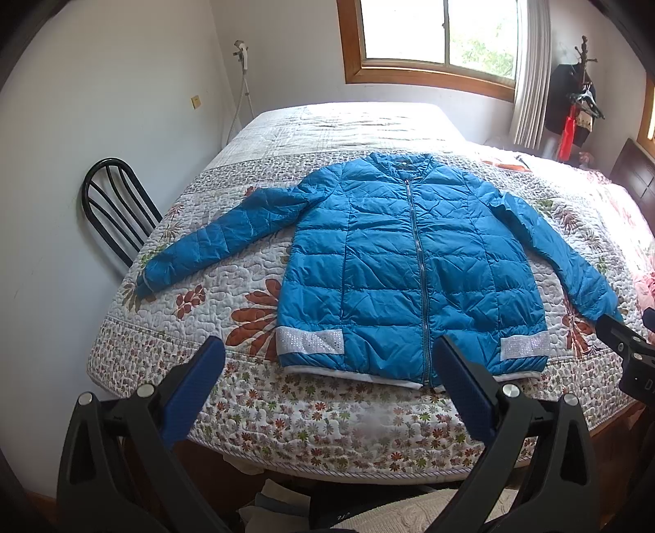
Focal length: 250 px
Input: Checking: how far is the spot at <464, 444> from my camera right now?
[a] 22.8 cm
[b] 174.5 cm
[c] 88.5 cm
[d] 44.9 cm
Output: a
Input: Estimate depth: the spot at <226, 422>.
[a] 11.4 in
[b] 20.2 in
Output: a
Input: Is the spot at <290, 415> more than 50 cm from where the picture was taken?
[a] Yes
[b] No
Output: b
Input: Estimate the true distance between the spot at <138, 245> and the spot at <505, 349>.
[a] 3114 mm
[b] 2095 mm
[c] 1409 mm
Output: c
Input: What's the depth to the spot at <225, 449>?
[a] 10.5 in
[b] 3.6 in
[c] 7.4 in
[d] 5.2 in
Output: a
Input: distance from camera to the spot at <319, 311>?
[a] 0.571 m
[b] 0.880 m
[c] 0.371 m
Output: c
